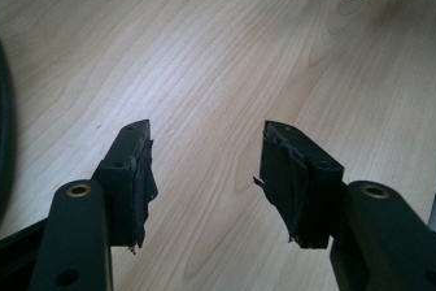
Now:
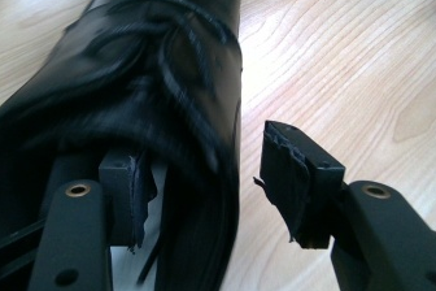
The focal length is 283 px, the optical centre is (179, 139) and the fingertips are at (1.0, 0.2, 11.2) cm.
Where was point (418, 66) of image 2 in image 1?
[255, 95]
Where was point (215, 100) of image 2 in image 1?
out of view
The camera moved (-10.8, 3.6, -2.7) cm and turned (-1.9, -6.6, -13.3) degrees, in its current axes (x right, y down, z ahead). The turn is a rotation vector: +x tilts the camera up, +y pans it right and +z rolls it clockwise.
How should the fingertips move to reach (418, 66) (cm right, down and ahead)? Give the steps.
Same point in image 1: (255, 95)
Lens distortion: small
Without the rotation = (255, 95) rotated by (1.9, 6.6, 13.3) degrees = (301, 107)
Disparity in x = 301 − 418 = -117 px
Pixels from centre = 301 − 179 = 122 px
Depth = (focal length × move right − pixels from centre × move ahead) / disparity = (283 × (-10.8) − 122 × (-2.7)) / (-117) = (-3056.4 − (-329.4)) / (-117) = -2727 / (-117) = 23.3 cm
Right of the camera ≈ 20.0 cm
Down from the camera ≈ -6.0 cm
Offset = (right, down, depth) − fingertips = (20.0, -6.0, 23.3) − (1.0, 0.2, 11.2) = (19.0, -6.2, 12.1) cm
Between the fingers? no
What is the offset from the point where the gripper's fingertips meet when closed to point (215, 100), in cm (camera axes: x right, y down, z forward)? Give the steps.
Same point in image 1: out of view, so can't triangulate
Depth ≈ 10.5 cm
Right of the camera = (x − centre x) × depth / focal length = (215 − 179) × 10.5 / 283 = 1.3 cm
Down from the camera = (y − centre y) × depth / focal length = (100 − 139) × 10.5 / 283 = -1.4 cm
Offset = (right, down, depth) − fingertips = (1.3, -1.4, 10.5) − (1.0, 0.2, 11.2) = (0.3, -1.6, -0.7) cm
Between the fingers? maybe
